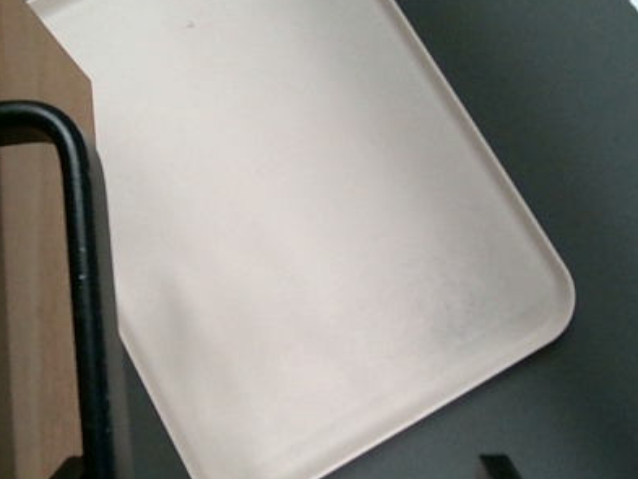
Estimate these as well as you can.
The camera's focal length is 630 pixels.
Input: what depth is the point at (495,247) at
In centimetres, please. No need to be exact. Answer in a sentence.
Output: Its depth is about 41 centimetres.
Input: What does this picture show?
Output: It shows an empty, pale tray with rounded corners on a dark grey surface, with a wooden object with a black handle at the left.
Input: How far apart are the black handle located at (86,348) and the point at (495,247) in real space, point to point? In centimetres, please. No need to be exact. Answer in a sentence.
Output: They're about 32 centimetres apart.
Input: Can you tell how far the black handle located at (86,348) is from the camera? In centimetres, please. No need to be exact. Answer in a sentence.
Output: It's about 14 centimetres away.
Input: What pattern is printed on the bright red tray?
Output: The tray is not bright red but a plain off-white, with no printed pattern.
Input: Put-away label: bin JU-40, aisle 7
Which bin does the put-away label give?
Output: Bin JU-40
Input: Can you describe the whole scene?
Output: A large off-white tray with a raised rim lies at an angle on a dark grey surface, with nothing on it apart from faint marks. At the left, a light-brown wooden object with a black bar handle covers part of the tray. A small dark piece pokes in at the bottom edge.
